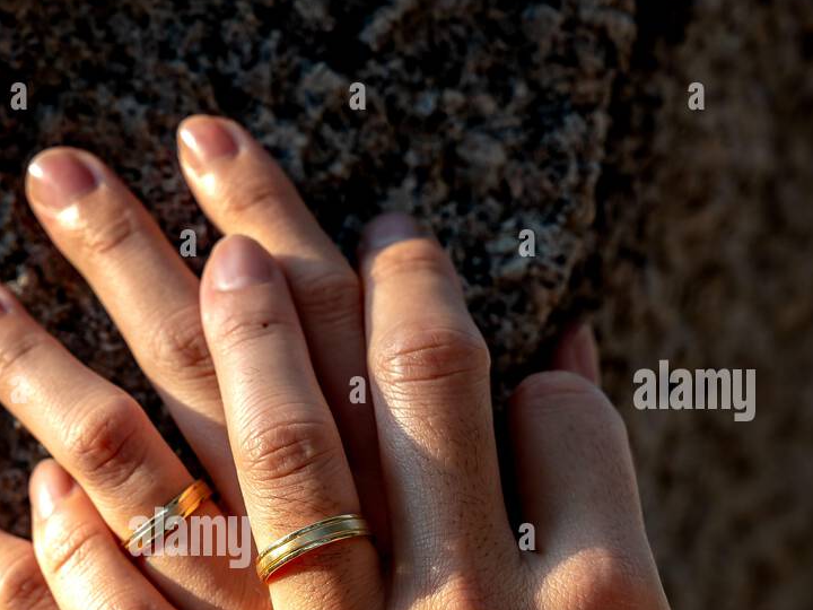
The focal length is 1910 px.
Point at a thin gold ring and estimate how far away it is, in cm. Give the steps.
Position in the image: (311, 541)
Edges: (256, 565), (364, 517)
Size in pixels = sqrt((364 - 256)^2 + (565 - 517)^2) = 118 px
Real size ≈ 2.0 cm
Distance = focal length * real size / size in pixels = 1910 * 2.0 / 118 = 32.4 cm
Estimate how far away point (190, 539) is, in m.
0.344
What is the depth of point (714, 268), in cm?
43.7
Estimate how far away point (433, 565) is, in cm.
32.9
